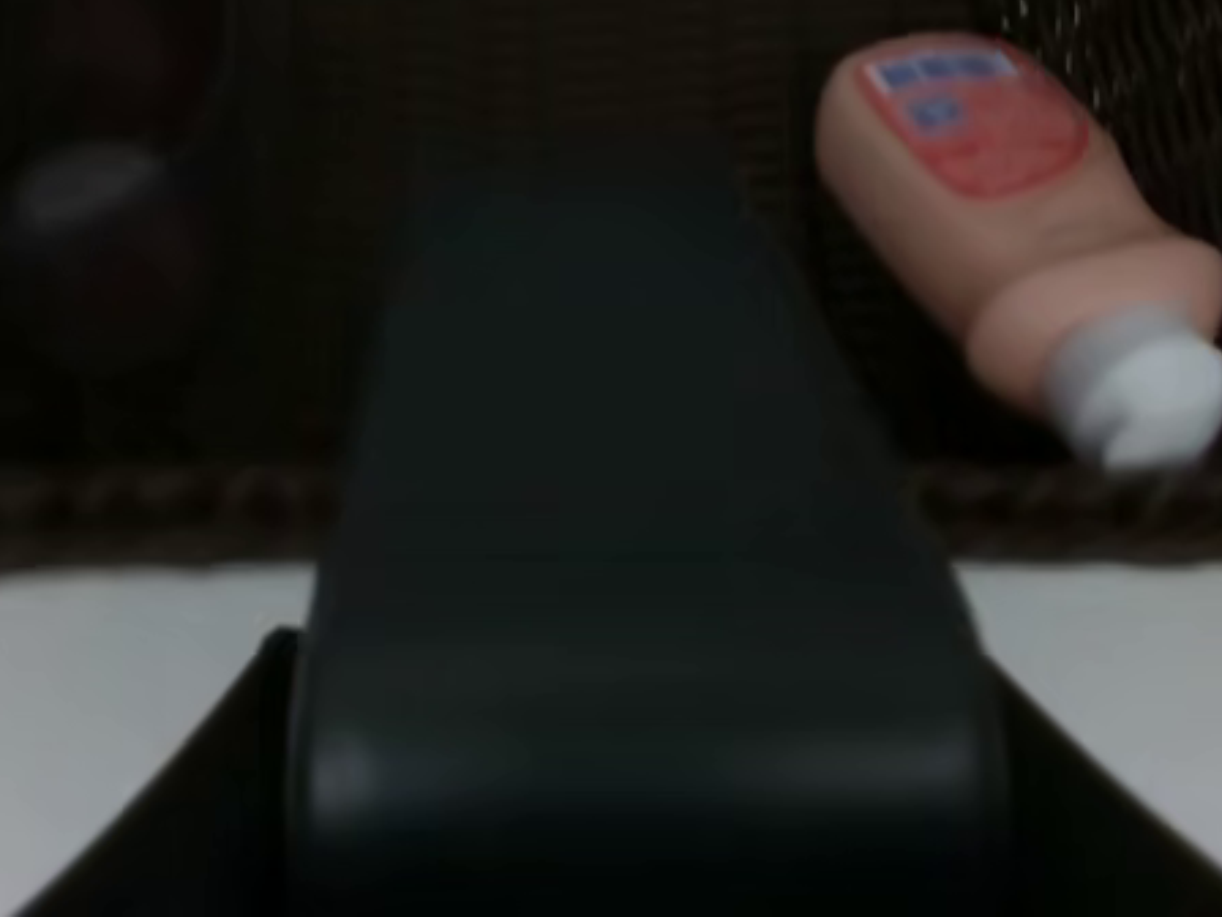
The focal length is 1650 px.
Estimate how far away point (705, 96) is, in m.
0.389
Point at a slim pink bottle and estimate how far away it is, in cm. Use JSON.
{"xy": [975, 173], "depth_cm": 31.1}
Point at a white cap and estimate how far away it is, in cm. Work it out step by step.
Pixel: (1138, 391)
Endpoints: (1076, 330), (1200, 454)
Size in the image = sqrt((1200 - 1076)^2 + (454 - 330)^2) = 175 px
True size: about 2.7 cm
Depth = focal length * true size / size in the image = 1650 * 2.7 / 175 = 25.5 cm
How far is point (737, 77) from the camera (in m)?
0.390
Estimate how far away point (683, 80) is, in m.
0.389
